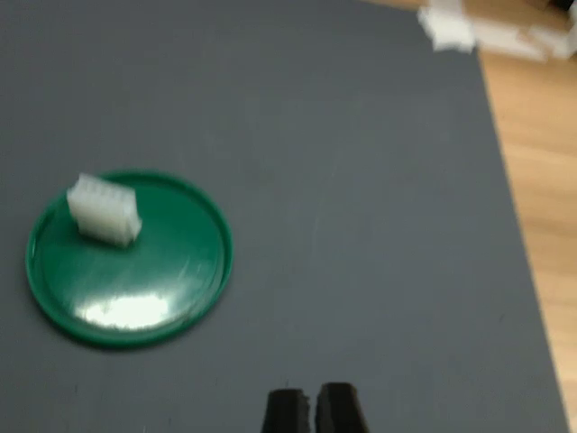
<question>Could you estimate how far the spot at pixel (534, 211) is from the camera (millimeters)?</question>
<answer>Maybe 319 millimeters.</answer>
<question>Determine whether the spot at pixel (65, 59) is positioned farther from the camera than the spot at pixel (78, 302).</question>
<answer>Yes.</answer>
<question>depth from camera for the spot at pixel (71, 391)
In millimeters, please.</question>
<answer>I'd estimate 211 millimeters.</answer>
